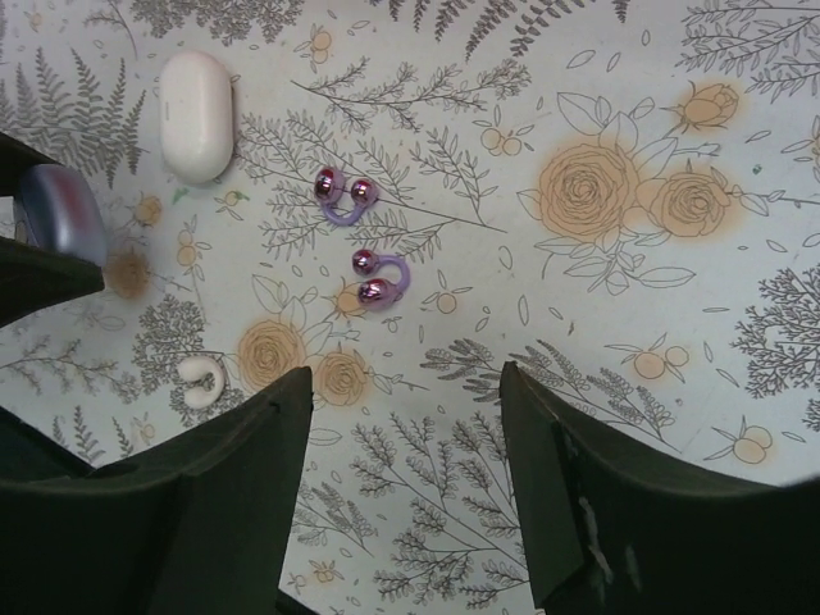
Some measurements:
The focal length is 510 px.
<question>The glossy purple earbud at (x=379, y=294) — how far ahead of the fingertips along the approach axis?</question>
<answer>7 centimeters</answer>
